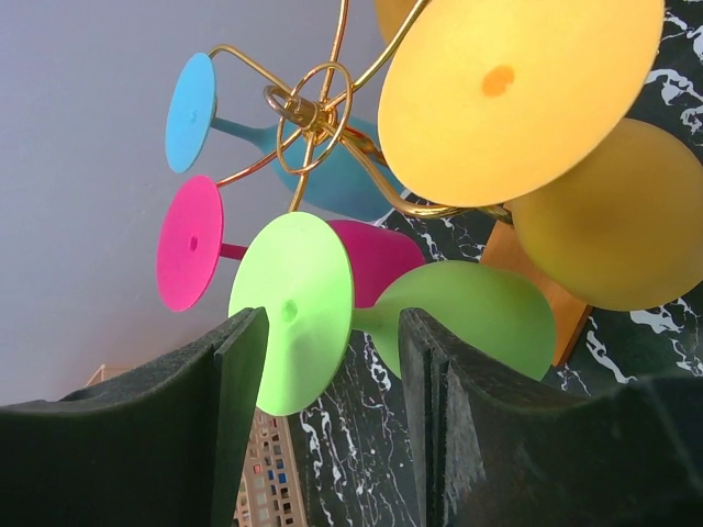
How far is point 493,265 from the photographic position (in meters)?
0.455

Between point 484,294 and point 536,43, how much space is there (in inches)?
5.20

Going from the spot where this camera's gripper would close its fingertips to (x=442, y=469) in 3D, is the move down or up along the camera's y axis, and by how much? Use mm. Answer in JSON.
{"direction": "down", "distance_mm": 27}

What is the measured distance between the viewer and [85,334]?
2.129ft

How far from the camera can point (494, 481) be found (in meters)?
0.064

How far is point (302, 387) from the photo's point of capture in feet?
0.472

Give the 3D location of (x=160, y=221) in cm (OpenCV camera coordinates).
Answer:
(-23.8, -5.8, 53.6)

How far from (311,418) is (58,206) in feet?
1.440

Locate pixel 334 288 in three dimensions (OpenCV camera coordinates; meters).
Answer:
(-0.006, 0.007, 0.145)

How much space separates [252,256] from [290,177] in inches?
5.76

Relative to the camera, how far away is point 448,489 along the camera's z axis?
0.088 metres

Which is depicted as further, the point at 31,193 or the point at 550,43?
the point at 31,193

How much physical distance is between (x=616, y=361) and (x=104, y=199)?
1.799ft

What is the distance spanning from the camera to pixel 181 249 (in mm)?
238

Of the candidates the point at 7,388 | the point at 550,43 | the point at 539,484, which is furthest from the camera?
the point at 7,388

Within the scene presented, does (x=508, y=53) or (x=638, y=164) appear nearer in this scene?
(x=508, y=53)

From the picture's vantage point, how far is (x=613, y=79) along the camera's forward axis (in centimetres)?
8.8

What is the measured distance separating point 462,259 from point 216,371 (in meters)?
0.442

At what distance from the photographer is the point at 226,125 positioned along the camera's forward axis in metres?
0.256

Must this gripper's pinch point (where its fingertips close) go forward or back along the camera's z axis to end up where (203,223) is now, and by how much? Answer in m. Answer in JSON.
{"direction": "forward", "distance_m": 0.074}

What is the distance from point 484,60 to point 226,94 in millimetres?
385

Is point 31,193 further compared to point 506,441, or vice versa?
point 31,193

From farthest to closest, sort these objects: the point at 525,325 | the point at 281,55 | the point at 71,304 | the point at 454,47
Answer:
the point at 71,304 → the point at 281,55 → the point at 525,325 → the point at 454,47

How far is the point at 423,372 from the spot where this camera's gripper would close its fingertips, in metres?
0.046

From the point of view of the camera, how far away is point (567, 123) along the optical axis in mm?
94

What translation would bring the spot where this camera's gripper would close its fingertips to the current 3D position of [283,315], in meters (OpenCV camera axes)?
(-0.017, 0.001, 0.012)

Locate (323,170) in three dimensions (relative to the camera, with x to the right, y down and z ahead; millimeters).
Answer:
(-21, -69, 310)
